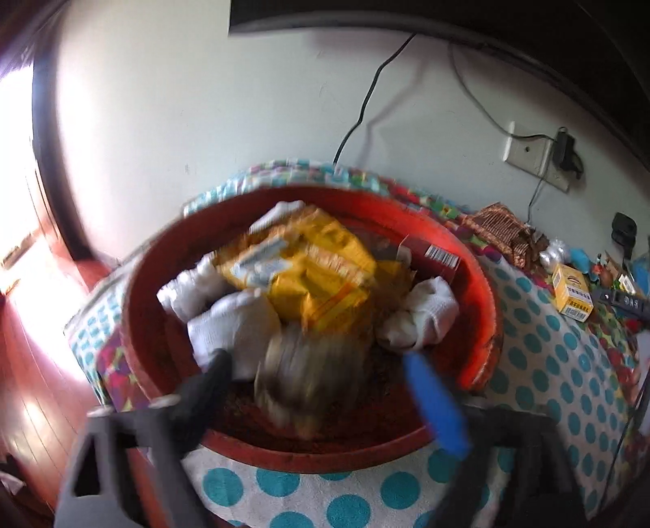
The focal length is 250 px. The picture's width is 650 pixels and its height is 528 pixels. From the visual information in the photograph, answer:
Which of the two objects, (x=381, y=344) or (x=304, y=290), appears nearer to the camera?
(x=304, y=290)

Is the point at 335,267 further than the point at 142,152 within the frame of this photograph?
No

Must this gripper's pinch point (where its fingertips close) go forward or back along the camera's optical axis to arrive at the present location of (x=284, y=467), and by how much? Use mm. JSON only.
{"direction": "back", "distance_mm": 47}

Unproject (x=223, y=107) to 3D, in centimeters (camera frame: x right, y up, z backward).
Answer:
(-22.1, 39.0, -43.5)

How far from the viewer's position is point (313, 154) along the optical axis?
46.1cm

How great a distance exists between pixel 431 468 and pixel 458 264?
7.08 inches

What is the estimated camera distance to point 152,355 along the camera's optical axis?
0.464ft

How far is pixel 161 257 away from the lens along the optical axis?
0.695ft

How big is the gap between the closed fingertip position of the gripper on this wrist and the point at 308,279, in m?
0.047

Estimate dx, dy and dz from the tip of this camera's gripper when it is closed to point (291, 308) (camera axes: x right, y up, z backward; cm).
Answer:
(-1.9, 1.7, -2.5)

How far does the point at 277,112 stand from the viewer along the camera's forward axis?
422 mm

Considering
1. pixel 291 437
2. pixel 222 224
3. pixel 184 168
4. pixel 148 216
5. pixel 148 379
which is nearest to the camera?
pixel 148 379

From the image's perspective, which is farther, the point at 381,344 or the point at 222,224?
the point at 222,224

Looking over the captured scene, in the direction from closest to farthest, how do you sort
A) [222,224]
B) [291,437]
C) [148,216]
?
[291,437] → [222,224] → [148,216]

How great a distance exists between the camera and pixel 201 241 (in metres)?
0.267

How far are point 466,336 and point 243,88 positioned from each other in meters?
0.580

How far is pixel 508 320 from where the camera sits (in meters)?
0.203

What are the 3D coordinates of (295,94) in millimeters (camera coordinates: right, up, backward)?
(-51, 362, -388)

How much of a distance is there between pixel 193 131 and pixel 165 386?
61.7cm

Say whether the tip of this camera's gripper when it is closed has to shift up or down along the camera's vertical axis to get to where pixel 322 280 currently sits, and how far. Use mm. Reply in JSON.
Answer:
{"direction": "up", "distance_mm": 35}

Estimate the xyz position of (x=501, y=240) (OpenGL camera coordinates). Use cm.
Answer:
(25.8, 5.6, -28.7)

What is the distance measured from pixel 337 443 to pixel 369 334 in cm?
7.4

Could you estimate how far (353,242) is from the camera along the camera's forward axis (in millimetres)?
192

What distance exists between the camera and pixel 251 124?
450 mm

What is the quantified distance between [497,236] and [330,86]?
38.6 cm

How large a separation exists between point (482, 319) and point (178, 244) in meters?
0.303

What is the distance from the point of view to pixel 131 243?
0.892 meters
